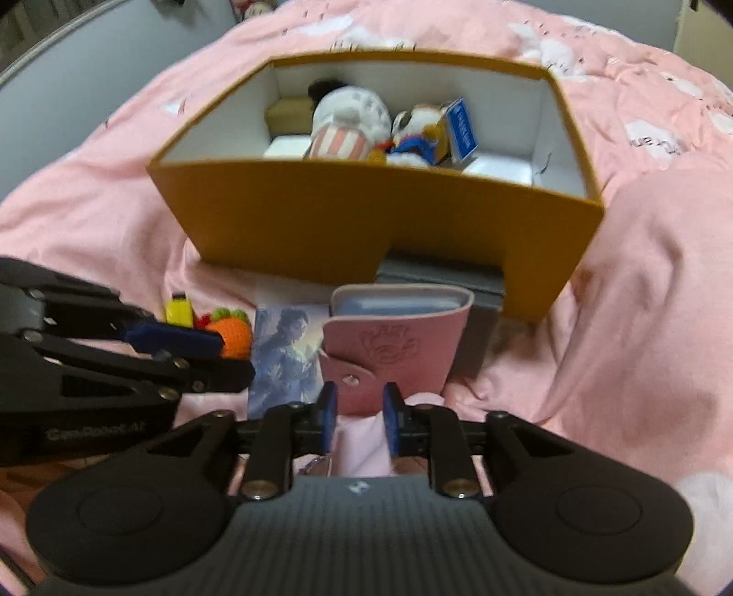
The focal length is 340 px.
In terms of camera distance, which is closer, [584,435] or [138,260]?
[584,435]

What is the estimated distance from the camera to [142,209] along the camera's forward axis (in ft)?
0.855

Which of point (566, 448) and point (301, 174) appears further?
point (301, 174)

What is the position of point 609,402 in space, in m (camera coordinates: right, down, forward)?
(0.148, 0.056, 0.159)

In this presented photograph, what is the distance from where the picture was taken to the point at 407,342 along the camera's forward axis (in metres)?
0.174

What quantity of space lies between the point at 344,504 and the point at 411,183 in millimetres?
147

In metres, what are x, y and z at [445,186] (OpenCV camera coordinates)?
(0.041, -0.059, 0.157)

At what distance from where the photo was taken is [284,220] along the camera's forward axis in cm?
21.4

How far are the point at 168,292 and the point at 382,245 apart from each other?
0.202 meters

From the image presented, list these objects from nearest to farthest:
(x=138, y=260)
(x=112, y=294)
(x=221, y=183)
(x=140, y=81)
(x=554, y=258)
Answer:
(x=112, y=294) → (x=554, y=258) → (x=221, y=183) → (x=138, y=260) → (x=140, y=81)

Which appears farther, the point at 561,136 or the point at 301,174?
the point at 561,136

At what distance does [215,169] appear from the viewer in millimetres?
187

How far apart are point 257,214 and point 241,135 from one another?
0.153m

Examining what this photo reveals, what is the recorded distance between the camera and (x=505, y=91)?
270 millimetres

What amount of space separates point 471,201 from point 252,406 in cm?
18.6

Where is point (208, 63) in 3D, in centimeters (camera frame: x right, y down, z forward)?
(-30.2, -48.0, 49.5)

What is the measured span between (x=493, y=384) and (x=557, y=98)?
245mm

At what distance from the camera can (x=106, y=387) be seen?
81mm

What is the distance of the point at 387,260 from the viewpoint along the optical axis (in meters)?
0.205

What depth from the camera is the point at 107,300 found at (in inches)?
5.38

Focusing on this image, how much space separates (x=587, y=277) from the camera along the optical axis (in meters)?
0.207

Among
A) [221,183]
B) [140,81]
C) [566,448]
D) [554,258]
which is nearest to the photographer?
[566,448]

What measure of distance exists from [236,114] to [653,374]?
390 mm
